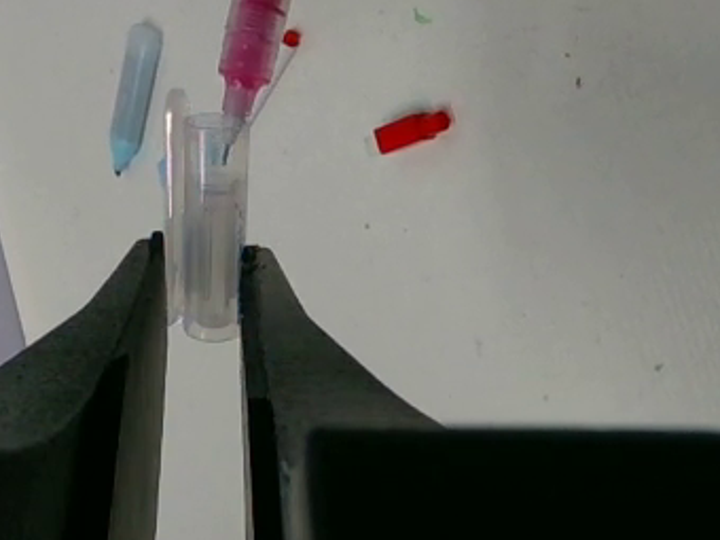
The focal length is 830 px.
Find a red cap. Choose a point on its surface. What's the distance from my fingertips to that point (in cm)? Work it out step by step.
Where the fingertips would meet: at (209, 265), depth ≈ 14.9 cm
Red cap: at (418, 128), depth ≈ 35.8 cm
Forward = object depth - fingertip depth = 35.8 - 14.9 = 20.9 cm
Right of the fingertips ≈ 8.2 cm
Down from the fingertips ≈ -3.4 cm
Total distance = √(forward² + right² + down²) = √(20.9² + 8.2² + (-3.4)²) = 22.7 cm
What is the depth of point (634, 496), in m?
0.032
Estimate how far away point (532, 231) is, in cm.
33.2
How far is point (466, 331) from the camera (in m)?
0.363
